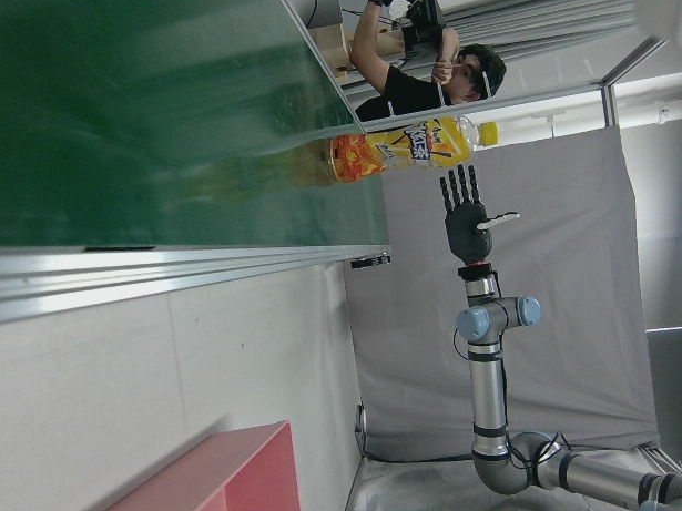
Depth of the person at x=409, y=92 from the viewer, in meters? 1.90 m
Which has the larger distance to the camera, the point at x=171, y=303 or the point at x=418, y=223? the point at x=418, y=223
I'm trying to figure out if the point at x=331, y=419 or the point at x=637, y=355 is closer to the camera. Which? the point at x=331, y=419
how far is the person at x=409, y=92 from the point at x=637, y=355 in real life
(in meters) 1.17 m
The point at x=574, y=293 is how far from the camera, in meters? 1.62 m
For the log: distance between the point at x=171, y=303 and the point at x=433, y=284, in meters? 1.21 m
